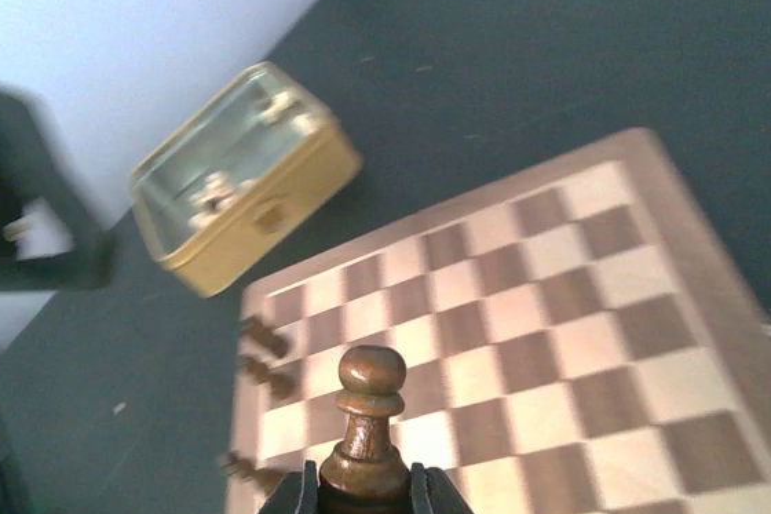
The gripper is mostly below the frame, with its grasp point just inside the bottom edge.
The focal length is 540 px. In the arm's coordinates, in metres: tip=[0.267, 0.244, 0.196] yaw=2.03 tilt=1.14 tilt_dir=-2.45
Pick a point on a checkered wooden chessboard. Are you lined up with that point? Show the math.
Checkered wooden chessboard: pixel (570, 392)
Where the gripper would land, going straight down: (362, 497)
Gap right in the picture ≈ 0.030 m
Gap up in the picture ≈ 0.090 m
Picture right, in the arm's axes = (cos(yaw), sin(yaw)) = (cos(2.03), sin(2.03)) = (-0.443, 0.896)
Picture up, in the arm's axes = (-sin(yaw), cos(yaw)) = (-0.896, -0.443)
Move = gap right × picture right + gap up × picture up = 0.030 × (-0.443, 0.896) + 0.090 × (-0.896, -0.443) = (-0.094, -0.013) m
Goal = tip + move = (0.267, 0.244) + (-0.094, -0.013) = (0.173, 0.231) m
Distance to move = √((-0.094)² + (-0.013)²) = 0.095 m
Lined up (within 0.02 m)? 0.095 ≥ 0.02, so no
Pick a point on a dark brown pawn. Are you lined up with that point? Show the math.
Dark brown pawn: pixel (256, 330)
Where the gripper would land, going straight down: (362, 497)
Gap right in the picture ≈ -0.137 m
Gap up in the picture ≈ 0.158 m
Picture right, in the arm's axes = (cos(yaw), sin(yaw)) = (cos(2.03), sin(2.03)) = (-0.443, 0.896)
Picture up, in the arm's axes = (-sin(yaw), cos(yaw)) = (-0.896, -0.443)
Move = gap right × picture right + gap up × picture up = -0.137 × (-0.443, 0.896) + 0.158 × (-0.896, -0.443) = (-0.081, -0.193) m
Goal = tip + move = (0.267, 0.244) + (-0.081, -0.193) = (0.186, 0.051) m
Distance to move = √((-0.081)² + (-0.193)²) = 0.209 m
Lined up (within 0.02 m)? 0.209 ≥ 0.02, so no
